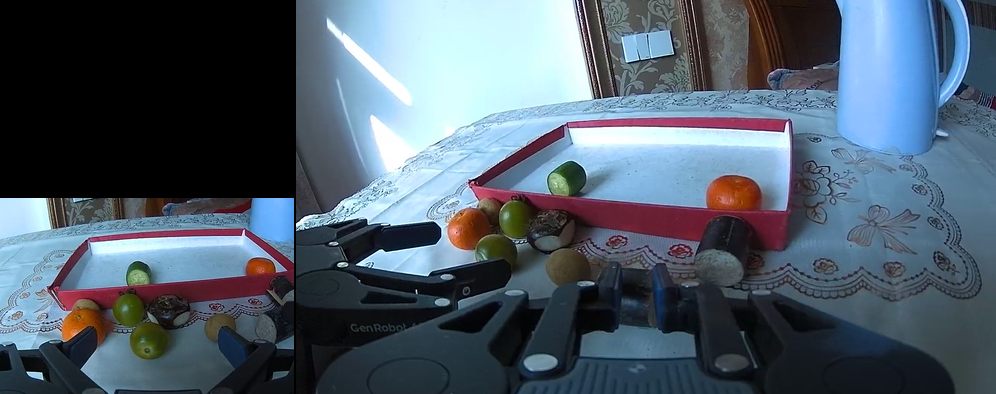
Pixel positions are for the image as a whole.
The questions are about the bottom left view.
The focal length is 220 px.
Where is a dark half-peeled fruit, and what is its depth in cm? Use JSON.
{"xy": [168, 310], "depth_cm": 21.7}
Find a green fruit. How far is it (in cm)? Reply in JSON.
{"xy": [149, 340], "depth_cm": 17.8}
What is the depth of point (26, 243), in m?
0.53
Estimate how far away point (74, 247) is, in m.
0.48
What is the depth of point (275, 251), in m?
0.31
